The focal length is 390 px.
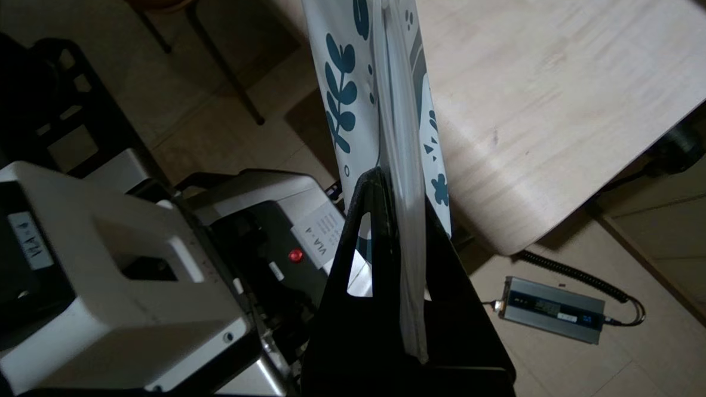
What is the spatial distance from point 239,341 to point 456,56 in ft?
1.218

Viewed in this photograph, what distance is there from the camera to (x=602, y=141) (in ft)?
0.828

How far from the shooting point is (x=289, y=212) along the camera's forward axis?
79.3cm

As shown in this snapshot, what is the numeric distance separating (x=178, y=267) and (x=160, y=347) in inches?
4.46

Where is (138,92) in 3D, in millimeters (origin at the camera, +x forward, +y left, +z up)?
(1194, 667, 330)

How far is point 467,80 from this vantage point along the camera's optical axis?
0.890ft

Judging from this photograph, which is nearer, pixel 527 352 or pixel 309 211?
pixel 309 211

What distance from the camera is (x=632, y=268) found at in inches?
36.88

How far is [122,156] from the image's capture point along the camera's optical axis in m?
0.485

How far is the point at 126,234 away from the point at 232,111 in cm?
84.8

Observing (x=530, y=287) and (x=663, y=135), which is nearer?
(x=663, y=135)

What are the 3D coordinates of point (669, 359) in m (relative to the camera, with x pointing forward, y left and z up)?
(0.893, -0.738, -0.377)

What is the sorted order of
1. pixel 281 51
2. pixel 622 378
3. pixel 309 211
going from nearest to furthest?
pixel 309 211
pixel 622 378
pixel 281 51

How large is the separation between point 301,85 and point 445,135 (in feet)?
3.015

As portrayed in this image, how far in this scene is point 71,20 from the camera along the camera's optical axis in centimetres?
128.2

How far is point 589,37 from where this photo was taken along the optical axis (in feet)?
0.875

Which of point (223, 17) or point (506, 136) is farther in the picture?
point (223, 17)

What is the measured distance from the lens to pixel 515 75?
0.268 m

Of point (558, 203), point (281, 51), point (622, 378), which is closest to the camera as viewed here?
point (558, 203)

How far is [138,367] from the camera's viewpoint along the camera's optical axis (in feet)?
1.116

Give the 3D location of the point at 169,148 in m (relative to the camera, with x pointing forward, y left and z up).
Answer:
(1.145, 0.546, 0.150)

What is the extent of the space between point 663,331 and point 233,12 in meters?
1.457

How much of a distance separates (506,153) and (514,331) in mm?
834
